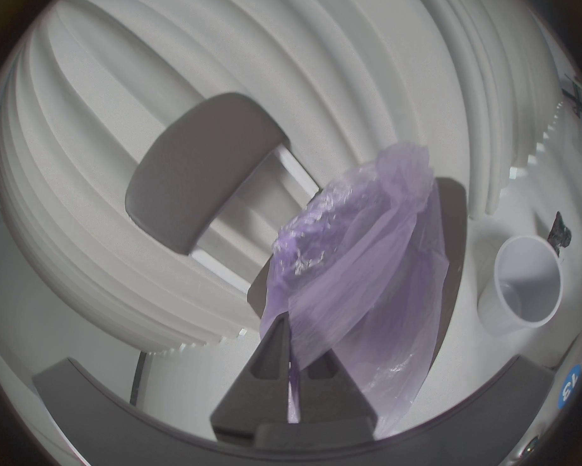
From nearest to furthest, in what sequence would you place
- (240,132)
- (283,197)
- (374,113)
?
(374,113) < (240,132) < (283,197)

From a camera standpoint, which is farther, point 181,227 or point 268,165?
point 268,165

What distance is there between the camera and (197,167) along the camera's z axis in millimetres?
291

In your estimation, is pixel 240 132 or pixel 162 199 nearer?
pixel 162 199

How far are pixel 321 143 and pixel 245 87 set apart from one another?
9.03 inches

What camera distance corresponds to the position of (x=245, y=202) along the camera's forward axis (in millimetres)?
430

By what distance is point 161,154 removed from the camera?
0.248 m

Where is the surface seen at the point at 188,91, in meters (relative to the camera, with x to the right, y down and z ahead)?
(-0.262, -0.362, 0.290)

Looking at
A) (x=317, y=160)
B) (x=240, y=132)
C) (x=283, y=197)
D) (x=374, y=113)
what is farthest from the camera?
(x=283, y=197)

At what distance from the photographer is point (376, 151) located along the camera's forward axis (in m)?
0.336

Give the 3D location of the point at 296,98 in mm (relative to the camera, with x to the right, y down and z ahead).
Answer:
(13, -291, 291)

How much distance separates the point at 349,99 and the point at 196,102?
36.9cm

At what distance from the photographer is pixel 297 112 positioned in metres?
0.317

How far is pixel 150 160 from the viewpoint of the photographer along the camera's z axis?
0.783ft

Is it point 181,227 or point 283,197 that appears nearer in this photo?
point 181,227

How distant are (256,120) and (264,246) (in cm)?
37.9

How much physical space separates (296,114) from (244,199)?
9.79 inches

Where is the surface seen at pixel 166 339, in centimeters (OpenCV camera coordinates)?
(-95.3, 82.3, 92.3)

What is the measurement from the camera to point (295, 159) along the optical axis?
1.453 ft

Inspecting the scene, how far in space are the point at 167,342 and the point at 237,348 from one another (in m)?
0.713

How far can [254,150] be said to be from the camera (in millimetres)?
357

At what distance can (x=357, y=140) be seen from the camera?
356 millimetres

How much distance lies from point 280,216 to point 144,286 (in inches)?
23.99
